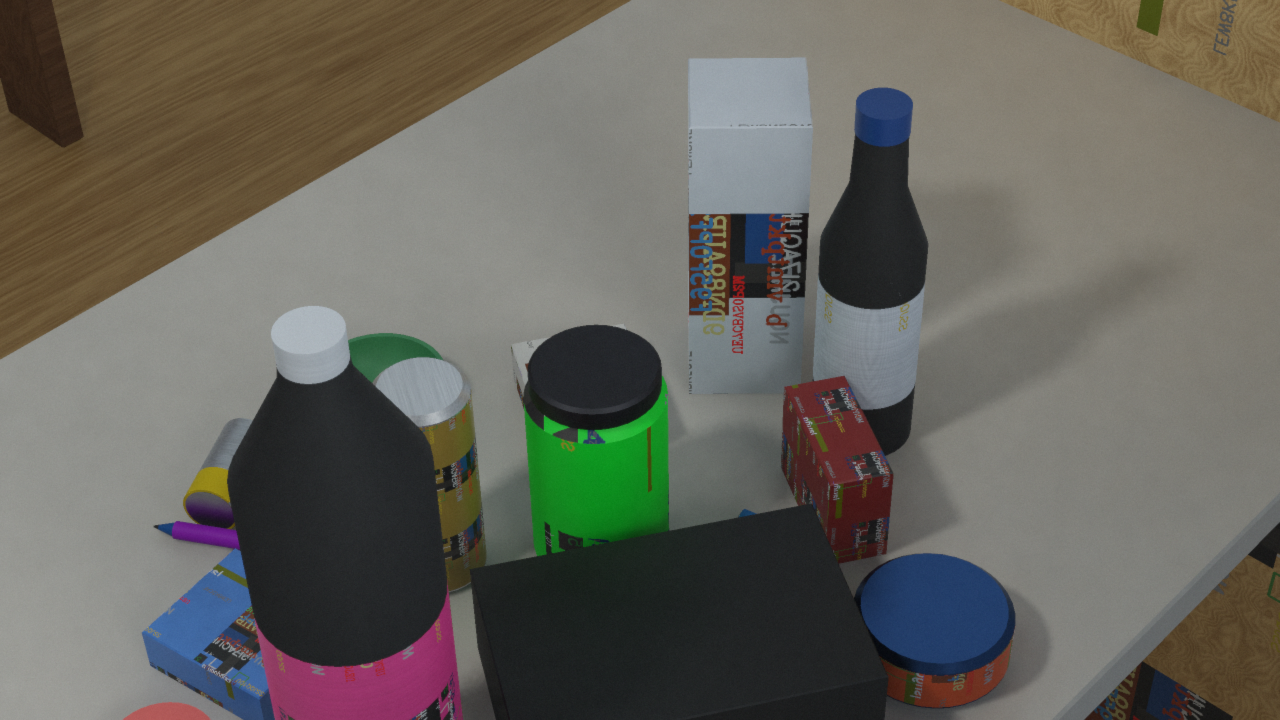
Operator: Tell me which of the jar seen at [596, 439] and the point at [55, 411] is more distant from the lens.
Robot: point at [55, 411]
Operator: Need to know if the point at [579, 255] is further from the camera than the can seen at [938, 628]. Yes or no?
Robot: Yes.
Operator: From this vantage point, how far off is the bottle seen at [874, 272] (millimeters)?
Robot: 1129
Operator: Let me know the depth of the box seen at [747, 222]. [millimeters]
Robot: 1178
Operator: I want the depth gap: how far behind the point at [218, 631] is the point at [807, 291] (millimeters)?
Robot: 248
Operator: How far from the camera would you say the point at [457, 238] is (millimeters)?
Robot: 1386
Operator: Q: distance between the can seen at [938, 628] and the box seen at [747, 222] (millimeters)?
Robot: 258
